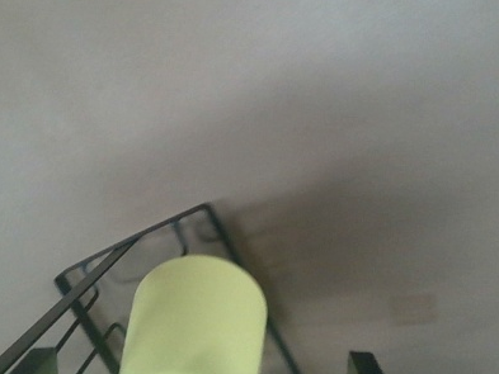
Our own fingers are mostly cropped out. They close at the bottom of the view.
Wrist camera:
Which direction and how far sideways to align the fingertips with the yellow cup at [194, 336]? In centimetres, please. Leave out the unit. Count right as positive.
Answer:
-0.6
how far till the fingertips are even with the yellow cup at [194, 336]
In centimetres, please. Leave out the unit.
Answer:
2.6
